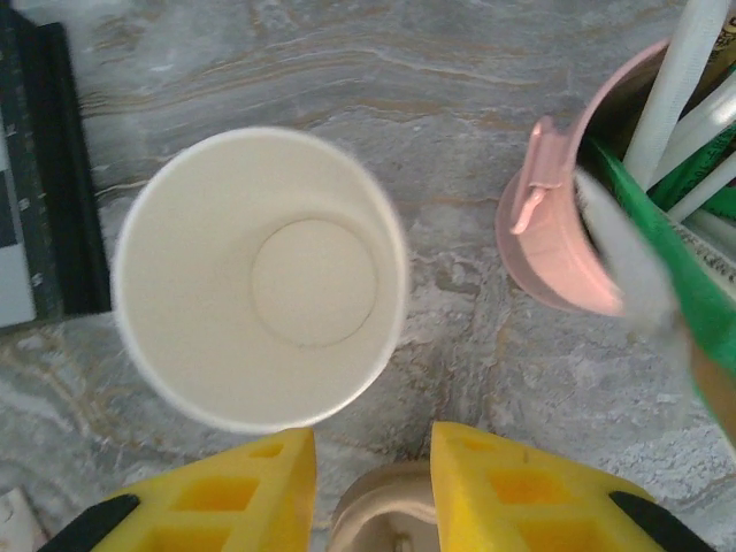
Q: Please identify which of the round white-lined paper cup at (260, 276) and the pink metal pail at (553, 246) is nearest the camera.
A: The pink metal pail.
Q: Please identify which of the spot at (0, 119) and the spot at (623, 484) is nearest the camera.
A: The spot at (623, 484).
Q: Depth estimate for the spot at (106, 524), please.
A: Approx. 5.7cm.
Q: For this image, determine the depth of the spot at (334, 340).
A: Approx. 24.2cm.
Q: How much distance separates the camera from the spot at (464, 258)?
A: Approx. 25.3cm.
Q: Compare the depth of the spot at (121, 198) and the spot at (529, 260). Which is farther?
A: The spot at (121, 198).
Q: how far apart the spot at (623, 484) and the round white-lined paper cup at (260, 276)
A: Approx. 20.7cm.
